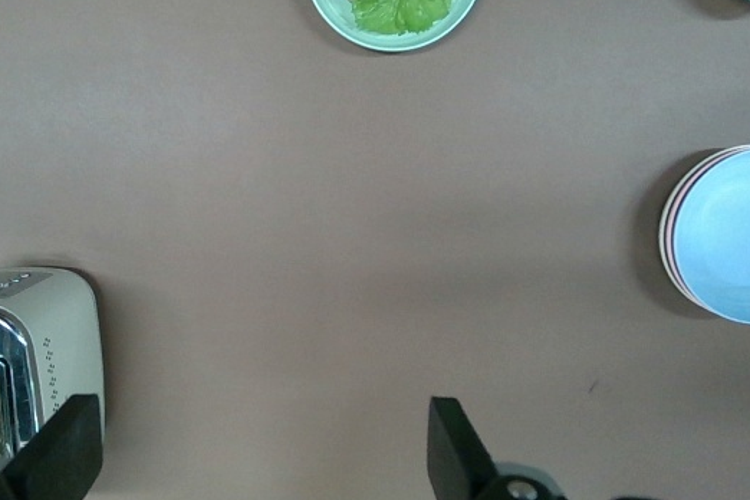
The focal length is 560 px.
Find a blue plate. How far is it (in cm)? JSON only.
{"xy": [714, 221], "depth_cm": 63.4}
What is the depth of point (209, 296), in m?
0.661
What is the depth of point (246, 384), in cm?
67.4
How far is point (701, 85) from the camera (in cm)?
63.4
